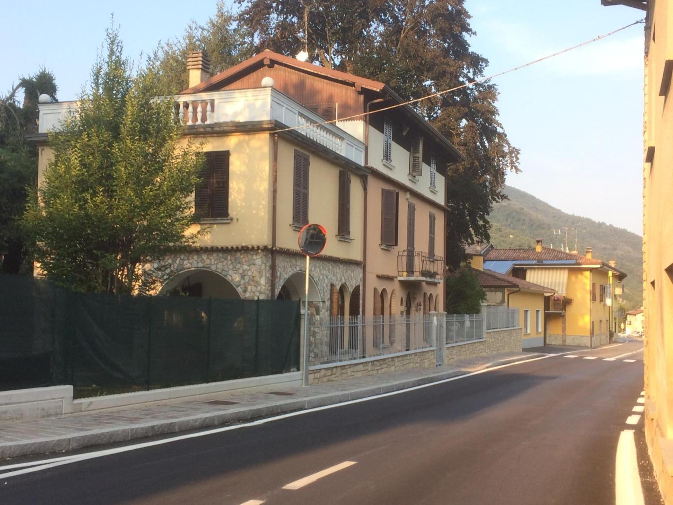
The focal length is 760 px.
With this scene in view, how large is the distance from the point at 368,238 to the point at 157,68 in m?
11.1

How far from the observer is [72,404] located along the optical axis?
11.4m

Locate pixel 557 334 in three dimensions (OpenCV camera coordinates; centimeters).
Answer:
(1768, 657, 6106)

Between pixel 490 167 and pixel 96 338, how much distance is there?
29677 millimetres

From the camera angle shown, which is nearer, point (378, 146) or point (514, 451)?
point (514, 451)

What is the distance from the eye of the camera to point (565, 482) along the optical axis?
8.38 m

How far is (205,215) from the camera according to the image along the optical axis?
64.3 ft

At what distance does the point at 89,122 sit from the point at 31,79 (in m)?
17.1

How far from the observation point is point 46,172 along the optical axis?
51.1 ft

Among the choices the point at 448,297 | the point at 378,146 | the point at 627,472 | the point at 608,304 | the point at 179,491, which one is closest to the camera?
the point at 179,491

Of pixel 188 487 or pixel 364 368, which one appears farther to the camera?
pixel 364 368

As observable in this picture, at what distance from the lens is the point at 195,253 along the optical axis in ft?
64.7

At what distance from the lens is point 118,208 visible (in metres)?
14.6

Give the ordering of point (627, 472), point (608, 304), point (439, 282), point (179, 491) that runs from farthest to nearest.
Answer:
point (608, 304) > point (439, 282) > point (627, 472) > point (179, 491)

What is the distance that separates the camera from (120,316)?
1331 cm

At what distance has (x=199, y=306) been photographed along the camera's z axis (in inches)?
602

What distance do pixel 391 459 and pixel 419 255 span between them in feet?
72.0

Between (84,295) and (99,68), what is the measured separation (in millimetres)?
5477

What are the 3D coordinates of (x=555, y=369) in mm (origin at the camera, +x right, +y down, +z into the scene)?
(8291, 4436, 28906)

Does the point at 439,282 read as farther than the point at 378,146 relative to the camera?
Yes

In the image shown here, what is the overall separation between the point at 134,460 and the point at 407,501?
3.53 m

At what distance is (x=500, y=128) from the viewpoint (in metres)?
39.5

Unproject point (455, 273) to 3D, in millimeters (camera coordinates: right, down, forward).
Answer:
(6553, 1143, 42094)
